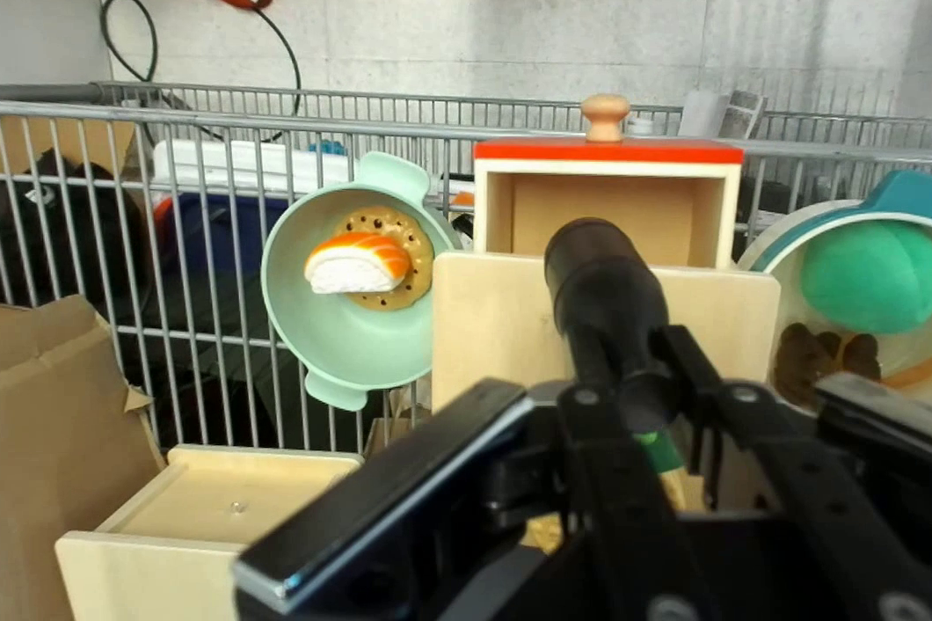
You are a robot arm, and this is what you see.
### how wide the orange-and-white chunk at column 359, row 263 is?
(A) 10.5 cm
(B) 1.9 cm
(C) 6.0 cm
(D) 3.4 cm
(D) 3.4 cm

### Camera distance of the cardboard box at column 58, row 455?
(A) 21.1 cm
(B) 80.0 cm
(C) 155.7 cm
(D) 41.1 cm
(D) 41.1 cm

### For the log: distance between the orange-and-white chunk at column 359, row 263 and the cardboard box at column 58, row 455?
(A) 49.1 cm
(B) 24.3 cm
(B) 24.3 cm

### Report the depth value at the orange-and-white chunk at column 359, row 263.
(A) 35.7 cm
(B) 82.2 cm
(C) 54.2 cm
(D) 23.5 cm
(A) 35.7 cm

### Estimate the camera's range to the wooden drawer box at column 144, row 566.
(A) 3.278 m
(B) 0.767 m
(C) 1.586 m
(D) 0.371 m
(D) 0.371 m

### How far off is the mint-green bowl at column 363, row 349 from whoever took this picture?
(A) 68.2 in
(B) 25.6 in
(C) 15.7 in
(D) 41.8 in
(C) 15.7 in

